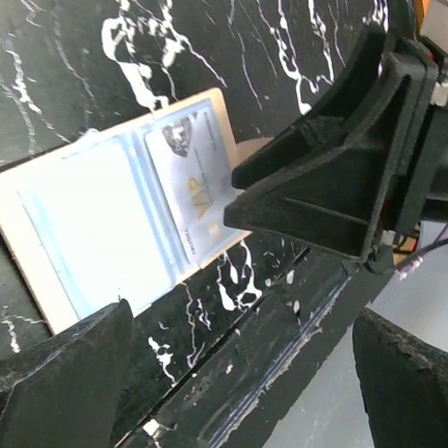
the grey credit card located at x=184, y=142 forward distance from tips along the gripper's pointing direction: 14.4 cm
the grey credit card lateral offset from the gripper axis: 3.5 cm left
